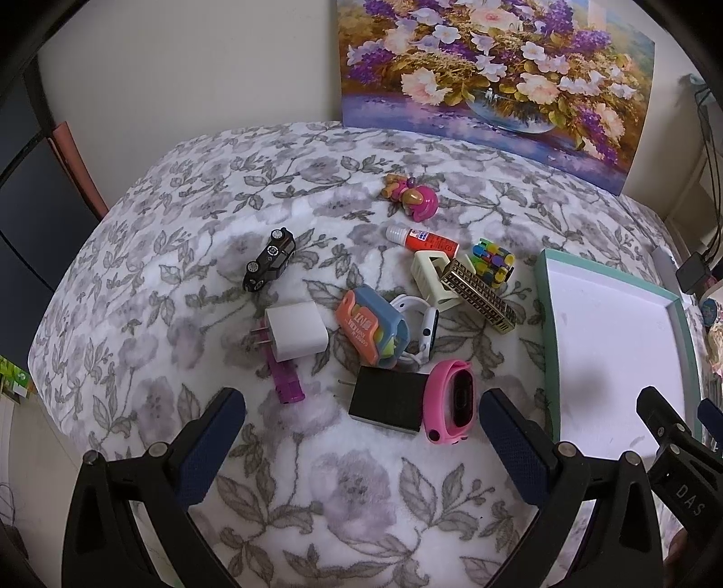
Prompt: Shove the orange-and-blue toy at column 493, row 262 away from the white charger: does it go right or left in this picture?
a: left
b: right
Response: b

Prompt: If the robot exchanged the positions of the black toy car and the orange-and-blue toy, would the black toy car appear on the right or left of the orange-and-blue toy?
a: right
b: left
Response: a

